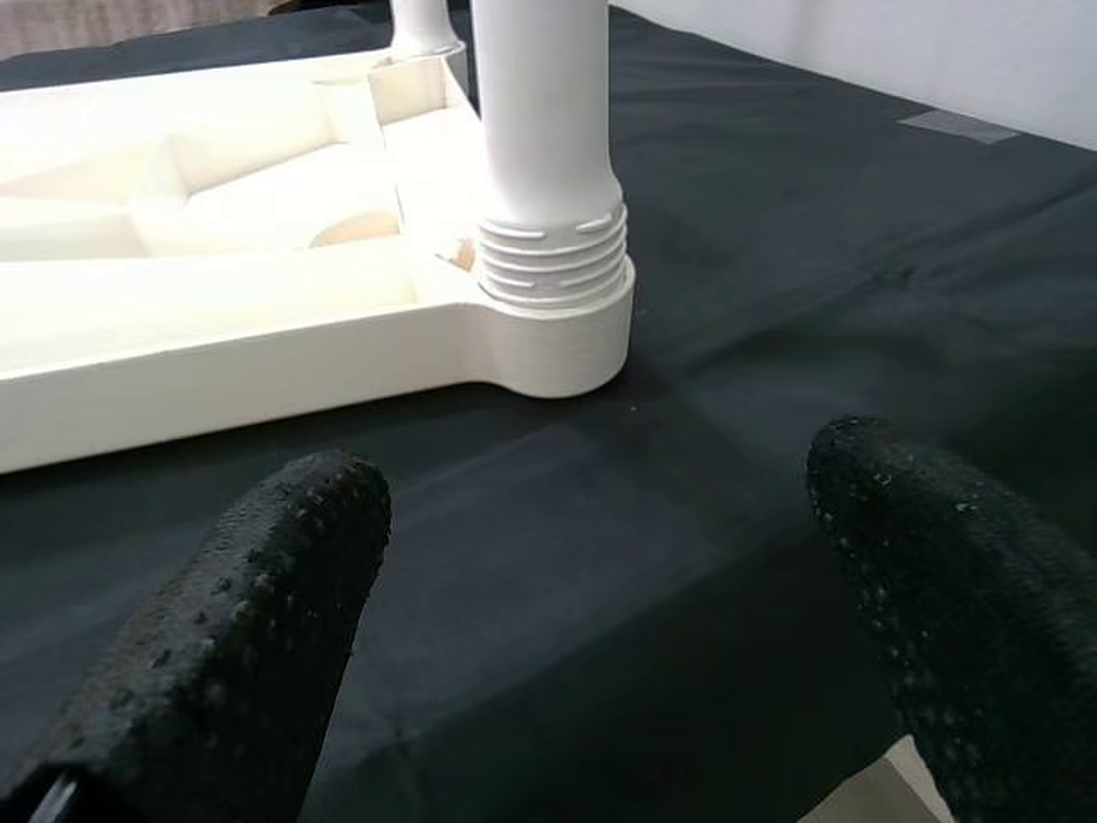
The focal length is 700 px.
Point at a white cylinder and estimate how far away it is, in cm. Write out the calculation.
Location: (554, 210)
Edges: (487, 154), (607, 152)
Span in pixels = √((607 − 487)² + (154 − 152)²) = 120 px
Actual span ≈ 3.7 cm
Depth = focal length × actual span ÷ span in pixels = 700 × 3.7 ÷ 120 = 21.6 cm
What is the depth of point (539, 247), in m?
0.219
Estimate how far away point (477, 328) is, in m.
0.244
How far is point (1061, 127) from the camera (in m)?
0.413
